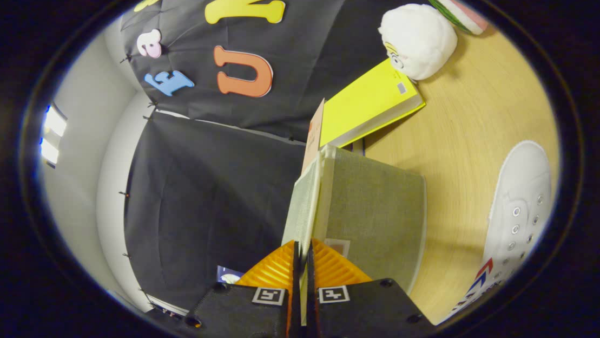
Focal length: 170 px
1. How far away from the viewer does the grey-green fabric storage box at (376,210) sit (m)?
Approx. 0.175 meters.
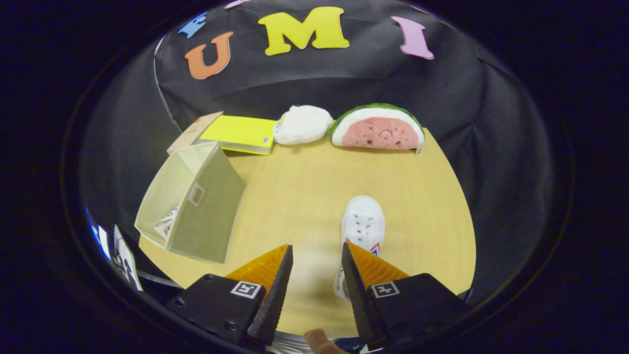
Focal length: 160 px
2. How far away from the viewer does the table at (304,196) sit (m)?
Approx. 0.380 meters.
